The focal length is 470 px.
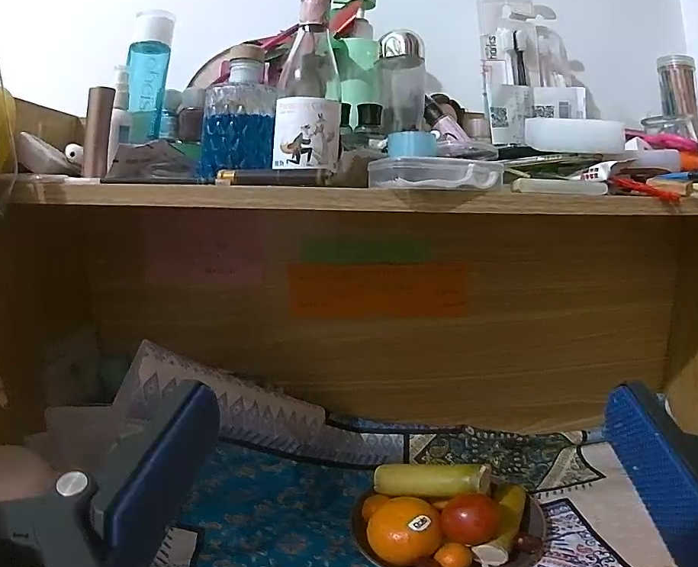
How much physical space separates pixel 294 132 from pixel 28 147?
0.222 m

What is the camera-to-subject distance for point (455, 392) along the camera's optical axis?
0.559 m

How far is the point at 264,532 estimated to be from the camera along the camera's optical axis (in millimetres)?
424

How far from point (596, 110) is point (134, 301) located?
2.057ft

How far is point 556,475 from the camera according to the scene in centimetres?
51.4

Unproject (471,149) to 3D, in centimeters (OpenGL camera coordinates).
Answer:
(9.7, 10.8, -35.8)

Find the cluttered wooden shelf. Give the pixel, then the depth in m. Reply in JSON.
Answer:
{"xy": [398, 199], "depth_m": 0.303}

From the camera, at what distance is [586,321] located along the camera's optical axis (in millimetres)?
548

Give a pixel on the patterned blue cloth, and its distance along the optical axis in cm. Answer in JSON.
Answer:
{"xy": [276, 552], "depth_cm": 38.6}

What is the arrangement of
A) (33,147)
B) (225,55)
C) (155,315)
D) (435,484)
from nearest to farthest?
(33,147), (435,484), (225,55), (155,315)

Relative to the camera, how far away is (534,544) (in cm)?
34.9

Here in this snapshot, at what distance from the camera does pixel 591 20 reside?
493 millimetres

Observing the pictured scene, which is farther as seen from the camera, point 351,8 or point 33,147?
point 351,8

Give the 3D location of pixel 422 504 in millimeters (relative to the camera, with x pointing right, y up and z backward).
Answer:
(59, -197, -380)

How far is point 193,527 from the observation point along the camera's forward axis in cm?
40.8

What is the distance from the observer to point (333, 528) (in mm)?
427

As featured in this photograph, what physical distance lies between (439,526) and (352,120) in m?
0.362

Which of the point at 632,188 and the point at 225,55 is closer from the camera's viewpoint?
the point at 632,188

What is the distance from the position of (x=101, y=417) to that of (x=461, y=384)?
411 millimetres
